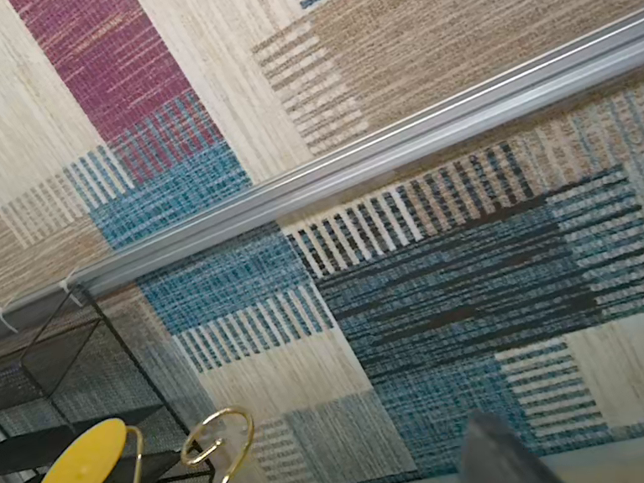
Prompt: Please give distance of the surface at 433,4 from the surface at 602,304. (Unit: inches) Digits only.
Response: 12.8

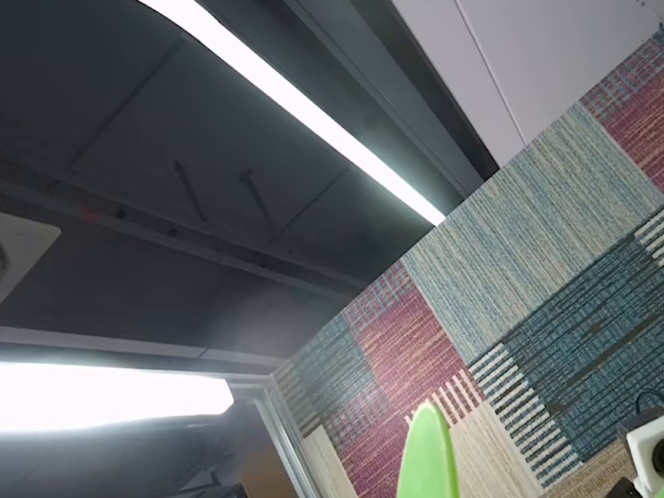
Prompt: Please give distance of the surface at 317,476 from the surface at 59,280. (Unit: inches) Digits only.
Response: 96.8

